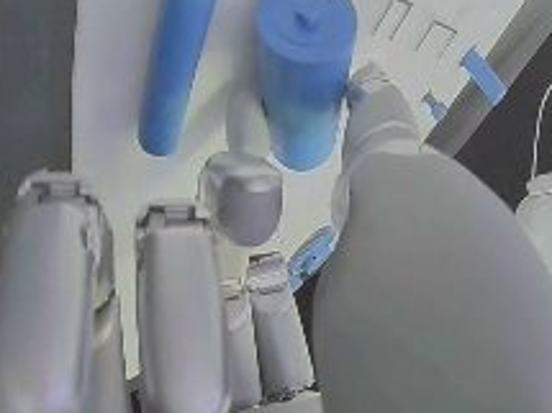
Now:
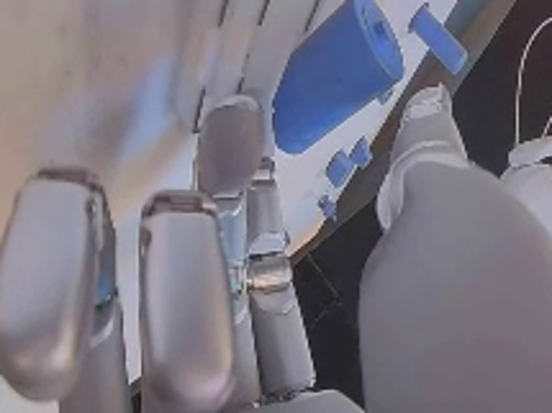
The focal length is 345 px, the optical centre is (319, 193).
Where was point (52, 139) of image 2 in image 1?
[247, 82]
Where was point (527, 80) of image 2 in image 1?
[543, 125]
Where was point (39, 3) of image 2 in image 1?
out of view
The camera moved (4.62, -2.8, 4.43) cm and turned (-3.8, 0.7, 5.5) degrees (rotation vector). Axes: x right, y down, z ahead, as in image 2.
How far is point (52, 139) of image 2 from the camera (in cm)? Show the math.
Match in image 1: (247, 82)
Lens distortion: too large to triangulate
Depth by eye ≈ 8.5 cm
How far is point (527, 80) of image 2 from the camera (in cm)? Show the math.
Match in image 1: (543, 125)
Lens distortion: too large to triangulate
Depth by eye ≈ 62.3 cm
